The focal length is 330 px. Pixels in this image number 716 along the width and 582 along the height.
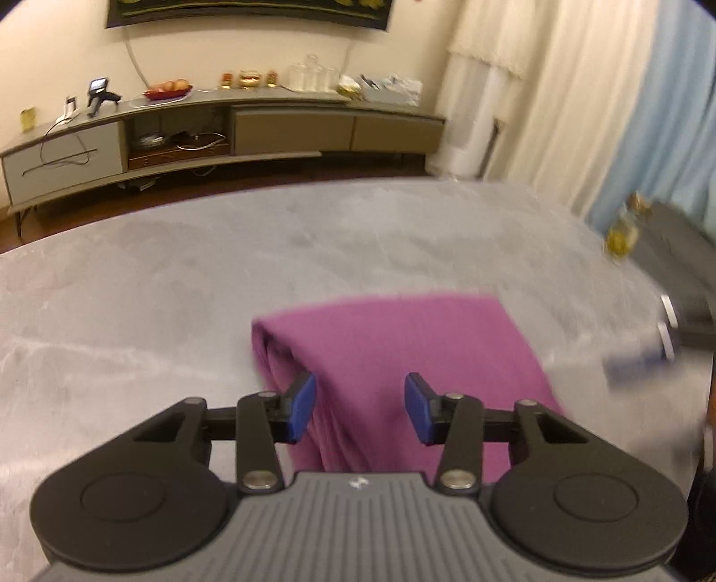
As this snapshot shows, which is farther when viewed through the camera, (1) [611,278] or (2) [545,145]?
(2) [545,145]

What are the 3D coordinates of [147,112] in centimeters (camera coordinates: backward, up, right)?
(-105.2, 83.4, -92.3)

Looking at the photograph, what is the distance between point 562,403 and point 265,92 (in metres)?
1.652

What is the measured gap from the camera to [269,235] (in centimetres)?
36.6

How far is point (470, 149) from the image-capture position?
1830mm

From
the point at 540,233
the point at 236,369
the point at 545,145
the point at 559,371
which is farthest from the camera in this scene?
the point at 545,145

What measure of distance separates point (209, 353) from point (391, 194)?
0.375 metres

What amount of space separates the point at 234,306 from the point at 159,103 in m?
1.440

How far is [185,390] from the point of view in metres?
0.217

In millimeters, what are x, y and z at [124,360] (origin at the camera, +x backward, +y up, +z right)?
(-218, -46, -191)

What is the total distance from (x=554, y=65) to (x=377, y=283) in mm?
2033

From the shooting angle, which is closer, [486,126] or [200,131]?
[200,131]

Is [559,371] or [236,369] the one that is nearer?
[236,369]

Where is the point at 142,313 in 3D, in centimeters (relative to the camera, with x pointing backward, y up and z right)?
(-25.4, -0.9, -19.5)

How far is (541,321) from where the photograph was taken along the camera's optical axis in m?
0.357

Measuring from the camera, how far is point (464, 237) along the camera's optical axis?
454mm

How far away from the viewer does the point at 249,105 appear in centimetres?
123.6

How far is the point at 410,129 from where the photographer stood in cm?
156.6

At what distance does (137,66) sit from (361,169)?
1.352 meters

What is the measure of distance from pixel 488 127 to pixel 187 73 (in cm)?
175.2

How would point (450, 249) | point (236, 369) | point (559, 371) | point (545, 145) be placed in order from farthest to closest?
point (545, 145) > point (450, 249) > point (559, 371) > point (236, 369)

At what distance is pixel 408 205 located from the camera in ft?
1.599

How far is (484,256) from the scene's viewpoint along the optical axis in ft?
1.416
